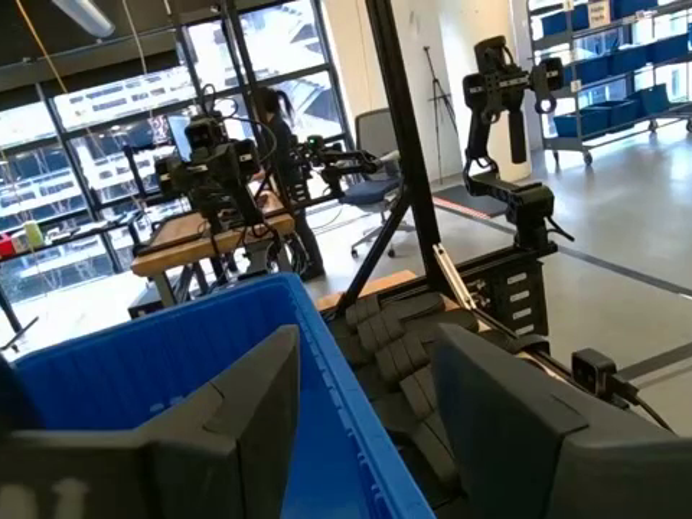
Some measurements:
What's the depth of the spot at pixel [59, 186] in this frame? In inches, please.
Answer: approximately 178.1 inches
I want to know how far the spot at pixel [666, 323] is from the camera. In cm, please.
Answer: approximately 222.3 centimetres
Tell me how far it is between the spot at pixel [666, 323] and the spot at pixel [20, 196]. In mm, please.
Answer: approximately 5321 millimetres
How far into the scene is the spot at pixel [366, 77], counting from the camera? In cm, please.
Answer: approximately 504.1 centimetres
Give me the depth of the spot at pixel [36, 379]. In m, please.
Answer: approximately 0.648 metres
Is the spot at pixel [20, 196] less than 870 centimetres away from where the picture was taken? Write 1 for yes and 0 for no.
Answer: 1
